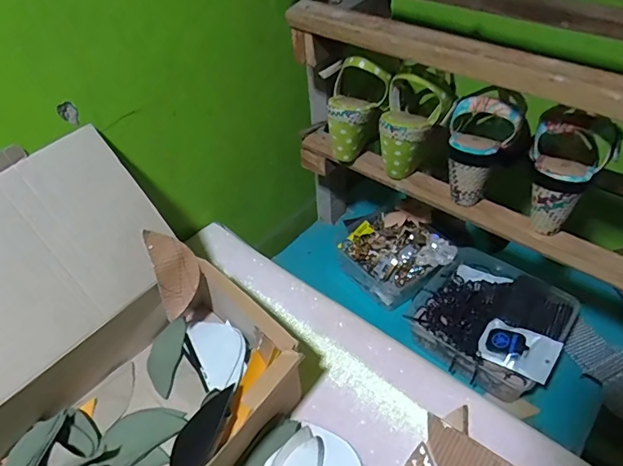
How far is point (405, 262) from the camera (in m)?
0.781
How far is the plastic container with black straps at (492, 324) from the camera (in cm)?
71.7
